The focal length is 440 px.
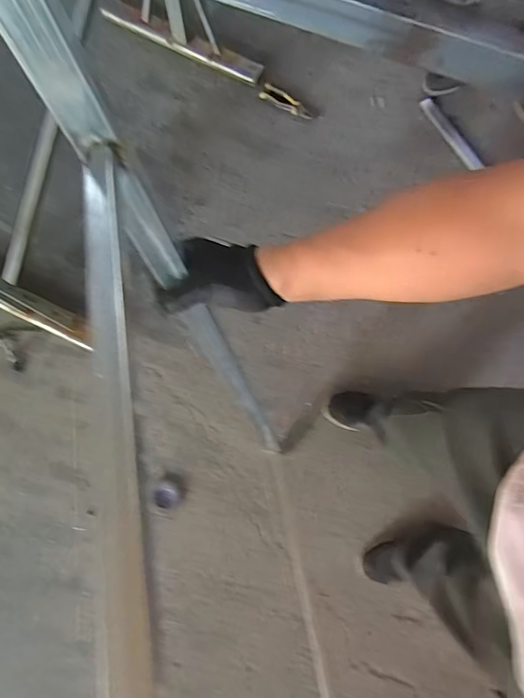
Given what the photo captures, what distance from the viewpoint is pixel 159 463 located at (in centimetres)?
123.7

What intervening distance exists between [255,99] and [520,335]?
1.139 m

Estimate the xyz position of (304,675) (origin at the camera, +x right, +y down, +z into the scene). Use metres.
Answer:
(0.113, 0.863, 1.151)

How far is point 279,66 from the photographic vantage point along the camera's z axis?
1.407 meters

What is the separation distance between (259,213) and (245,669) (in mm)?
1292

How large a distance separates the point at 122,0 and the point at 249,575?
71.74 inches

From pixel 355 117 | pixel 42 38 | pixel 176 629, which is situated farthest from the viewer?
pixel 355 117

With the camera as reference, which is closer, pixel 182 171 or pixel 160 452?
pixel 160 452

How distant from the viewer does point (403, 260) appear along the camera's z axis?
0.399 meters

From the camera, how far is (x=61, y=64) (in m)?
0.261

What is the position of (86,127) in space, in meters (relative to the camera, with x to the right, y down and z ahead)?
(-0.120, -0.151, 0.297)

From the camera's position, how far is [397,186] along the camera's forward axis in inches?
55.31

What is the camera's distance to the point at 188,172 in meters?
1.410

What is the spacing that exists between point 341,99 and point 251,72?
319 millimetres

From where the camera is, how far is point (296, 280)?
1.441 feet

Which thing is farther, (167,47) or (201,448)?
(167,47)

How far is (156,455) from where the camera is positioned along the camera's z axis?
1.241 meters

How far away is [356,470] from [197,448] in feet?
1.518

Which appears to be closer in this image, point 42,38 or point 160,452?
point 42,38

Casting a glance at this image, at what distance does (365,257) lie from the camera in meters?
0.412

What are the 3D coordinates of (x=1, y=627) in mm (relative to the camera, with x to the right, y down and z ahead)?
(-700, 749, 1173)

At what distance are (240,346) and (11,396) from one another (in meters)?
0.687

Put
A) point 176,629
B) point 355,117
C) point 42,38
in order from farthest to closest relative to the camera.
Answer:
point 355,117 > point 176,629 > point 42,38
